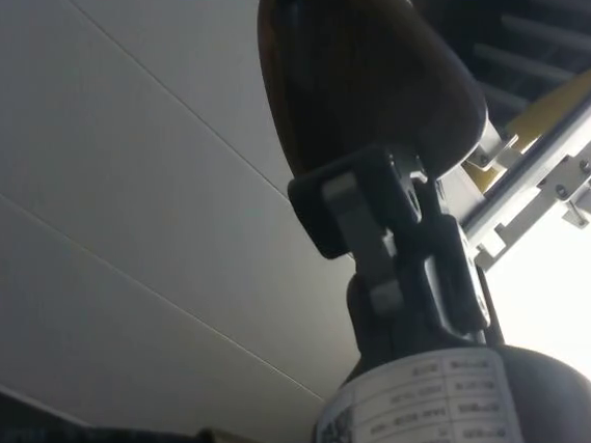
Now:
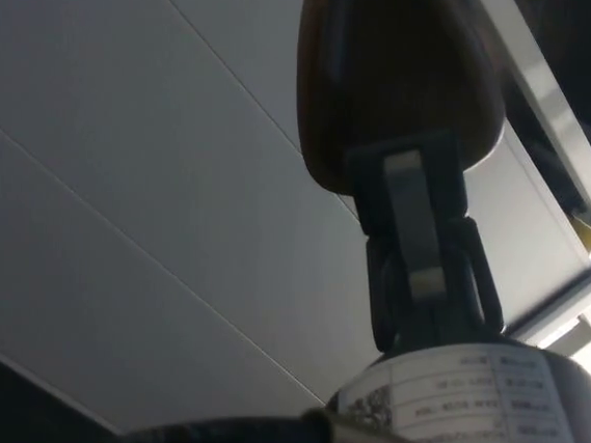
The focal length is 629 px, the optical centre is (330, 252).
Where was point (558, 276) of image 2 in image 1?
[455, 212]
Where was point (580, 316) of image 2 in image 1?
[479, 246]
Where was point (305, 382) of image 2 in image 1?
[242, 339]
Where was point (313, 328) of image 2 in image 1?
[242, 286]
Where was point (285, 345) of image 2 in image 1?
[218, 306]
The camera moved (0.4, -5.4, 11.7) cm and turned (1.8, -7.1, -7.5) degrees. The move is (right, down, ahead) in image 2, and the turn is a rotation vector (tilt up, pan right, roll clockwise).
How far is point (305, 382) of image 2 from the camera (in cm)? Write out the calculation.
Match in image 1: (242, 339)
Lens distortion: small
Corrected for the turn = (242, 339) rotated by (-1.8, 7.1, 7.5) degrees = (308, 351)
Parallax in y = 351 - 382 = -31 px
Pixels from centre = 351 - 252 = 99 px
Depth = (focal length * move down - pixels from centre * move ahead) / parallax = (629 * (-5.4) - 99 * 11.7) / (-31) = (-3396.6 - 1158.3) / (-31) = -4554.9 / (-31) = 146.9 cm
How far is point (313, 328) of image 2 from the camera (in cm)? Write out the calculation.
Match in image 1: (242, 286)
Lens distortion: small
Corrected for the turn = (242, 286) rotated by (-1.8, 7.1, 7.5) degrees = (315, 299)
Parallax in y = 299 - 328 = -29 px
Pixels from centre = 299 - 252 = 47 px
Depth = (focal length * move down - pixels from centre * move ahead) / parallax = (629 * (-5.4) - 47 * 11.7) / (-29) = (-3396.6 - 549.9) / (-29) = -3946.5 / (-29) = 136.1 cm
